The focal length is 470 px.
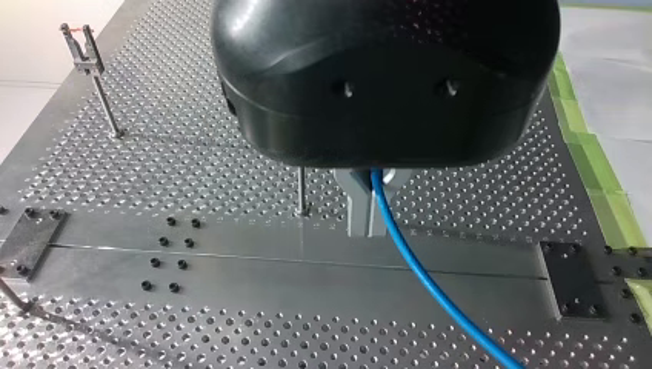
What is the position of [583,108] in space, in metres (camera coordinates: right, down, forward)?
(0.407, -0.146, 0.758)

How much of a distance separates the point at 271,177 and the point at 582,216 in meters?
0.406

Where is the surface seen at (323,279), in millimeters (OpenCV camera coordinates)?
(-9, 91, 527)

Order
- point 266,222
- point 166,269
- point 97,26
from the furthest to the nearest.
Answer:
point 97,26 → point 266,222 → point 166,269

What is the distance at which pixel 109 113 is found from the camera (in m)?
0.651

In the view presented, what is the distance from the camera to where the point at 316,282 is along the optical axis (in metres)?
0.525

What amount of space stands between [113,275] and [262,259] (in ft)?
0.539

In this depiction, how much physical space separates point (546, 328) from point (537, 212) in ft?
0.534

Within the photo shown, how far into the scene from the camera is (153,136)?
0.680 metres

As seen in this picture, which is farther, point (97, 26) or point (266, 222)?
point (97, 26)

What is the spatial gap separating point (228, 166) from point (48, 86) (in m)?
1.584

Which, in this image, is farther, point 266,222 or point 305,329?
point 266,222

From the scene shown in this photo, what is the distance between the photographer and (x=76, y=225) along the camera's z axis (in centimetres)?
56.7

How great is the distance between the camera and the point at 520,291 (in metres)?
0.521

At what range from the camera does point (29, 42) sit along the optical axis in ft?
5.526

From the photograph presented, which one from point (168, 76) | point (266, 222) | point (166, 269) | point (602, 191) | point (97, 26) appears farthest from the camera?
point (97, 26)

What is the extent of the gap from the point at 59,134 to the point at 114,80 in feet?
0.461

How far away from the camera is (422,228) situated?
57.7 centimetres

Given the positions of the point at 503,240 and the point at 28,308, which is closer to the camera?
the point at 28,308

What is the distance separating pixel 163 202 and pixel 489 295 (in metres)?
0.410

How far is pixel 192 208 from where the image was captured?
0.592 meters

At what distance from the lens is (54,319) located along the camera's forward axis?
0.485m

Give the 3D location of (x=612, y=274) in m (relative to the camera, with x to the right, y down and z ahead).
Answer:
(0.326, 0.087, 0.543)
